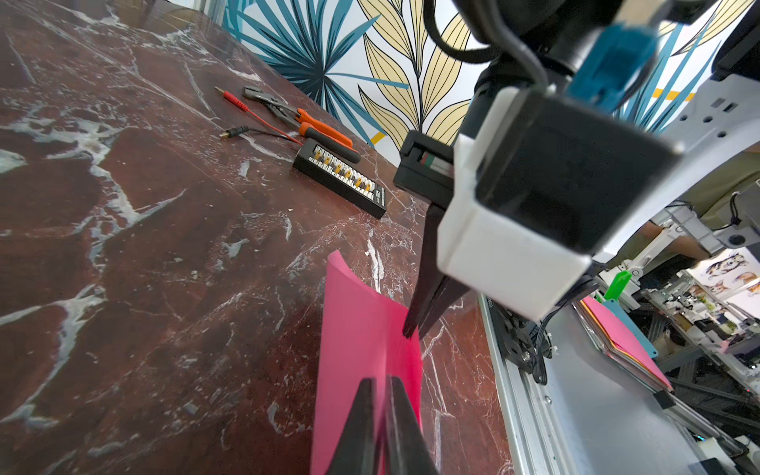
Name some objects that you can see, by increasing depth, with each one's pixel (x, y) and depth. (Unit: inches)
- black parallel charging board: [328, 169], 14.8 in
- orange-handled pliers: [308, 126], 17.1 in

